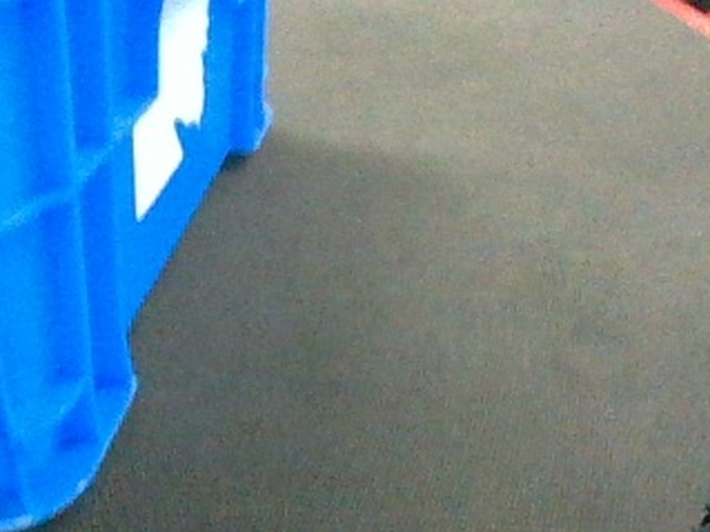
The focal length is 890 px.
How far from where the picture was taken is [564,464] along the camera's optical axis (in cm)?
27.5

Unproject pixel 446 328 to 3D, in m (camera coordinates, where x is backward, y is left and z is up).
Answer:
(-0.333, -0.033, -0.023)

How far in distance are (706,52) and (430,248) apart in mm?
451

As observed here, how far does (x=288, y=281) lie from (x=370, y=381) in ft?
0.23

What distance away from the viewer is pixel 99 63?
0.22 metres

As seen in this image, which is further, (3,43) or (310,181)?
(310,181)

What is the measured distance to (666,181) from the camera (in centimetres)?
48.0

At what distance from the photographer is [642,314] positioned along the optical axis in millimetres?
355

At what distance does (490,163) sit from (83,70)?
0.30 metres

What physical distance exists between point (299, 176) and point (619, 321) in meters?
0.17

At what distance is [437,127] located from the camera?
0.53 m

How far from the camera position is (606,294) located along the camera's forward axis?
1.203ft

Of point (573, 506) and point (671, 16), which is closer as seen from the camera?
point (573, 506)

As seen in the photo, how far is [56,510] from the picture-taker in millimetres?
229

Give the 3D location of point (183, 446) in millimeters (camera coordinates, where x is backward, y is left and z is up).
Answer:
(-263, 51, -55)

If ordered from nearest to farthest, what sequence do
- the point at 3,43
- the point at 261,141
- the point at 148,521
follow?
the point at 3,43
the point at 148,521
the point at 261,141

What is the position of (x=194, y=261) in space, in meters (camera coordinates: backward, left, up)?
(-0.361, 0.065, 0.001)

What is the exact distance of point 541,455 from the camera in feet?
0.91

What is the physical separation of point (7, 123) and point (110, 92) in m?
0.04

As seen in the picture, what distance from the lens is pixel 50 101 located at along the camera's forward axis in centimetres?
19.4

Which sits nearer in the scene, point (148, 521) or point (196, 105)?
point (148, 521)

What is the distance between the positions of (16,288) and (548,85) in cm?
49.2

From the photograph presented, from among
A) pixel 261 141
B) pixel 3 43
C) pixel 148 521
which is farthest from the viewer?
pixel 261 141
